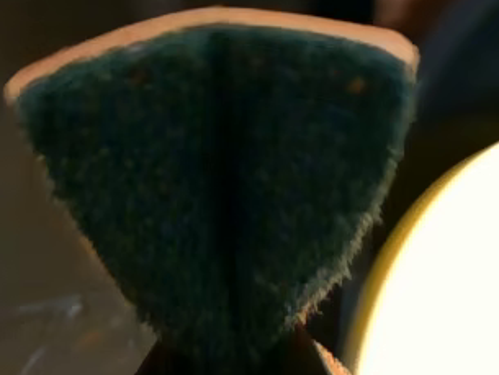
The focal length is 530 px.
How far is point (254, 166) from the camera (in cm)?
7.1
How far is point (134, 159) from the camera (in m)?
0.070
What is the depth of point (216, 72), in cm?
7.1
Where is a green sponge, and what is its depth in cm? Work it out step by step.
Location: (216, 123)
Endpoints: (90, 240), (412, 90)
Size in the image = sqrt((412 - 90)**2 + (240 - 90)**2) = 355 px
Real size ~ 4.8 cm
Depth = focal length * real size / size in the image = 530 * 4.8 / 355 = 7.2 cm
